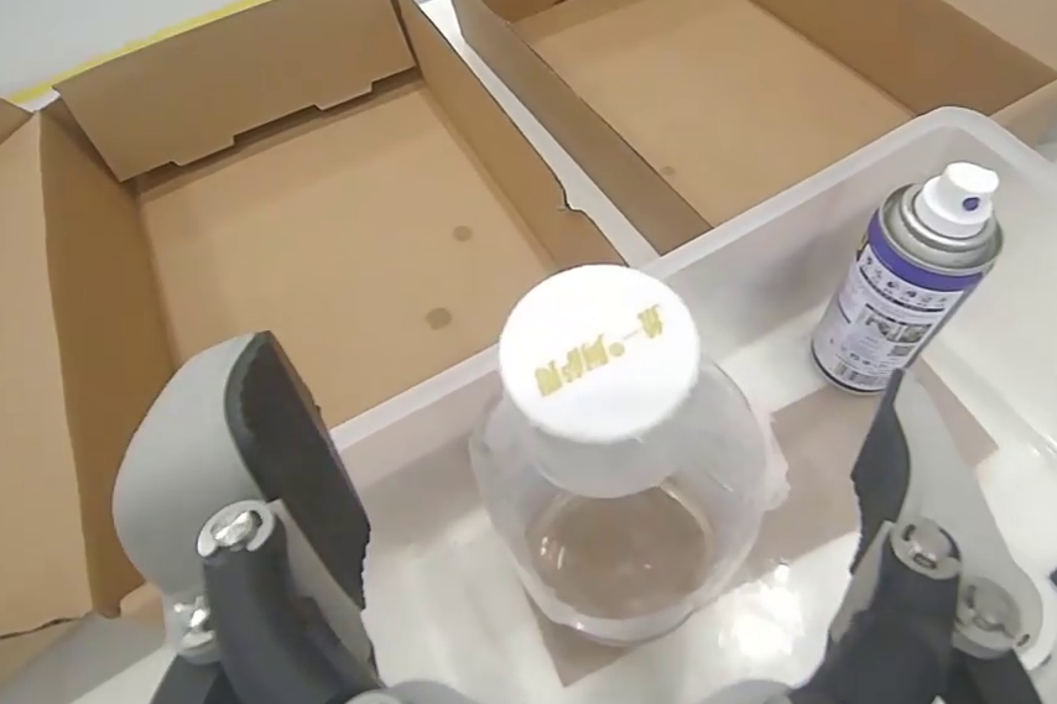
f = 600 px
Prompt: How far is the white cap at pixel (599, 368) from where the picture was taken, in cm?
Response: 8.1 centimetres

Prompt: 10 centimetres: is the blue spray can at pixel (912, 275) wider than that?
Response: No

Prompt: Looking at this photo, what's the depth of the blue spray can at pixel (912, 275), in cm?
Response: 20.2 centimetres

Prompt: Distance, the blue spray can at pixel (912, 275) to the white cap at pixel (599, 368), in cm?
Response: 16.5 centimetres

